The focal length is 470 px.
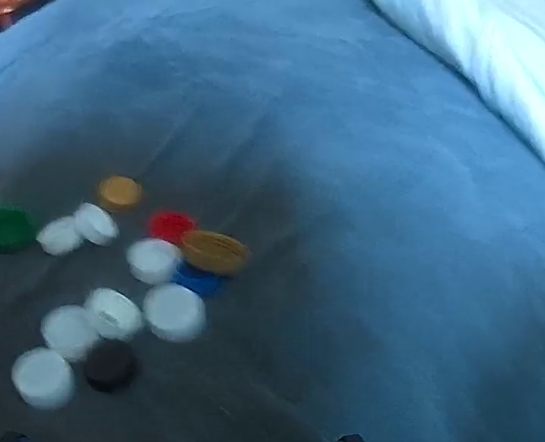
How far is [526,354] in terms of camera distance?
10.84 inches

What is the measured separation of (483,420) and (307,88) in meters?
0.388

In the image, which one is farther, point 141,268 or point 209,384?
point 141,268

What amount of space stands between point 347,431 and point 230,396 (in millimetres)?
64

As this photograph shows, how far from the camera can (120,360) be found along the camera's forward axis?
0.229m

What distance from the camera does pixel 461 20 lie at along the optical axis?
543 millimetres

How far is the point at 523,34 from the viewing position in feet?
1.802

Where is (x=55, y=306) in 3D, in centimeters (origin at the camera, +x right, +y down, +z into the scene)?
(-13.3, 5.0, 26.3)

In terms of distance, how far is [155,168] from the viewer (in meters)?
0.379

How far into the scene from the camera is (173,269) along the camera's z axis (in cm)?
28.3

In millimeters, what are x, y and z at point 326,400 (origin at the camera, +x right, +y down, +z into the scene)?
(31, 92, 232)

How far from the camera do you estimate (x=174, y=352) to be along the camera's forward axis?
24.5 cm

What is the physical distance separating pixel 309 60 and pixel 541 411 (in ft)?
1.563

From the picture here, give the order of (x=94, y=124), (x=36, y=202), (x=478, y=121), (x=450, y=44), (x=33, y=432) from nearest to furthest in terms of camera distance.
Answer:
(x=33, y=432) < (x=36, y=202) < (x=94, y=124) < (x=478, y=121) < (x=450, y=44)

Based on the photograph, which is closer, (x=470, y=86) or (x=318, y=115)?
(x=318, y=115)

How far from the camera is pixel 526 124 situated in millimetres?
470

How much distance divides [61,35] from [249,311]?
1.951 ft

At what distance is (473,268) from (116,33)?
570 millimetres

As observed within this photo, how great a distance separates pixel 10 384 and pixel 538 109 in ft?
1.812

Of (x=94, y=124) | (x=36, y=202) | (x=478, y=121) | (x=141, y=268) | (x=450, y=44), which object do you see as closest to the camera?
(x=141, y=268)

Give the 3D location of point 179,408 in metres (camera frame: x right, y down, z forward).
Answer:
(-0.046, 0.095, 0.219)

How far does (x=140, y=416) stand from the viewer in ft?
0.697

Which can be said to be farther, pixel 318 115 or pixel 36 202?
pixel 318 115
